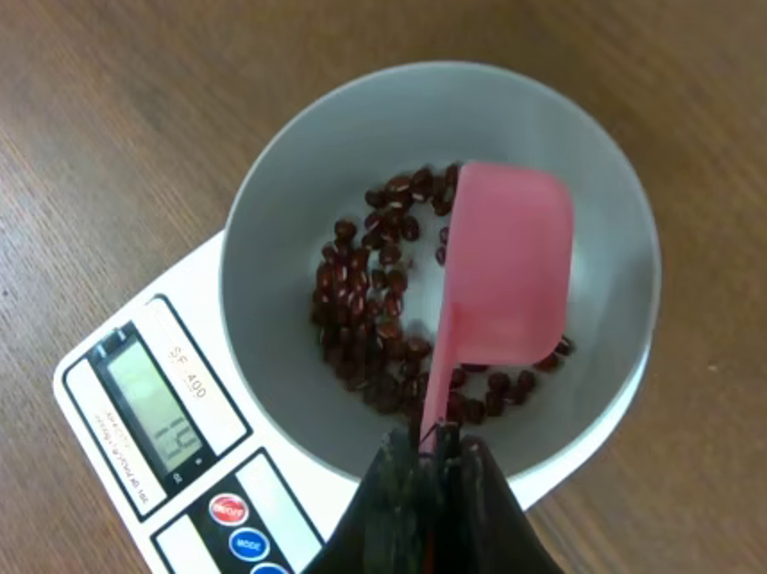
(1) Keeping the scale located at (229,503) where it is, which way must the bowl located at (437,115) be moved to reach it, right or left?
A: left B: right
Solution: A
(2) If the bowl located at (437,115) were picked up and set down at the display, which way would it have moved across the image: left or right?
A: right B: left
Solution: B
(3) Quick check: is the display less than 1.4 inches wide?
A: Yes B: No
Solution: A
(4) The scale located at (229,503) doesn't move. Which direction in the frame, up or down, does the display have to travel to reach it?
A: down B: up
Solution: A
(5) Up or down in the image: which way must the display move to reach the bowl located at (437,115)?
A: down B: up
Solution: B
